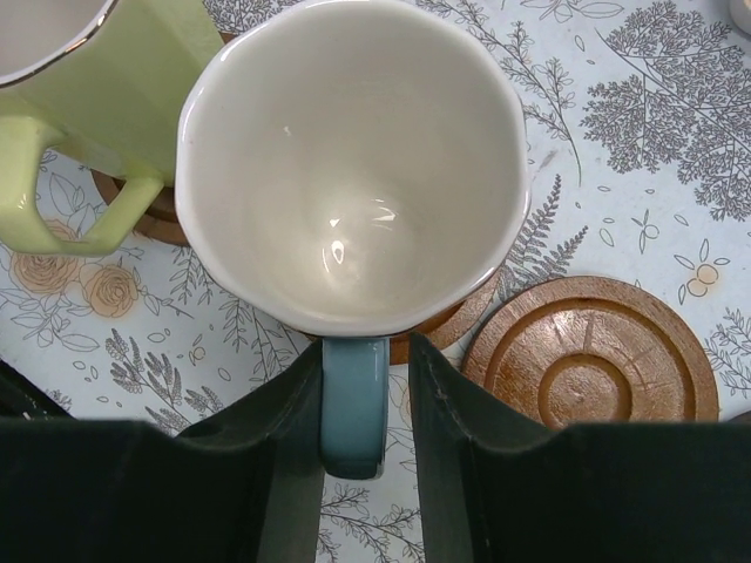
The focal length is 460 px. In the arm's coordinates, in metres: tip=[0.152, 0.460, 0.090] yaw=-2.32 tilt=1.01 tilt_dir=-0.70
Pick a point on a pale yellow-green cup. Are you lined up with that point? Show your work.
Pale yellow-green cup: pixel (100, 73)
Where the gripper would land if lowered vertically: (371, 345)
Gap right in the image ≈ -0.070 m
Gap up in the image ≈ 0.073 m
Image right, in the arm's axes = (cos(yaw), sin(yaw)) = (cos(-2.32), sin(-2.32)) = (-0.681, -0.732)
Image up, in the arm's axes = (-sin(yaw), cos(yaw)) = (0.732, -0.681)
Move = gap right × image right + gap up × image up = -0.070 × (-0.681, -0.732) + 0.073 × (0.732, -0.681) = (0.101, 0.002) m
New position = tip + move = (0.152, 0.460) + (0.101, 0.002) = (0.253, 0.462) m
Distance to move = √(0.101² + 0.002²) = 0.101 m
Lined up (within 0.02 m)? 0.101 ≥ 0.02, so no
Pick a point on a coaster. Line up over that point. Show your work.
Coaster: pixel (582, 348)
Where the gripper would land if lowered vertically: (371, 345)
Gap right in the image ≈ 0.088 m
Gap up in the image ≈ -0.001 m
Image right, in the arm's axes = (cos(yaw), sin(yaw)) = (cos(-2.32), sin(-2.32)) = (-0.681, -0.732)
Image up, in the arm's axes = (-sin(yaw), cos(yaw)) = (0.732, -0.681)
Move = gap right × image right + gap up × image up = 0.088 × (-0.681, -0.732) + (-0.001) × (0.732, -0.681) = (-0.061, -0.064) m
New position = tip + move = (0.152, 0.460) + (-0.061, -0.064) = (0.091, 0.396) m
Distance to move = √((-0.061)² + (-0.064)²) = 0.088 m
Already lined up (within 0.02 m)? 0.088 ≥ 0.02, so no
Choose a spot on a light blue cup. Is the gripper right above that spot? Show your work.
Light blue cup: pixel (353, 190)
Where the gripper would land if lowered vertically: (371, 345)
Gap right in the image ≈ -0.005 m
Gap up in the image ≈ 0.050 m
Image right, in the arm's axes = (cos(yaw), sin(yaw)) = (cos(-2.32), sin(-2.32)) = (-0.681, -0.732)
Image up, in the arm's axes = (-sin(yaw), cos(yaw)) = (0.732, -0.681)
Move = gap right × image right + gap up × image up = -0.005 × (-0.681, -0.732) + 0.050 × (0.732, -0.681) = (0.040, -0.030) m
New position = tip + move = (0.152, 0.460) + (0.040, -0.030) = (0.192, 0.430) m
Distance to move = √(0.040² + (-0.030)²) = 0.050 m
Lined up (within 0.02 m)? 0.050 ≥ 0.02, so no
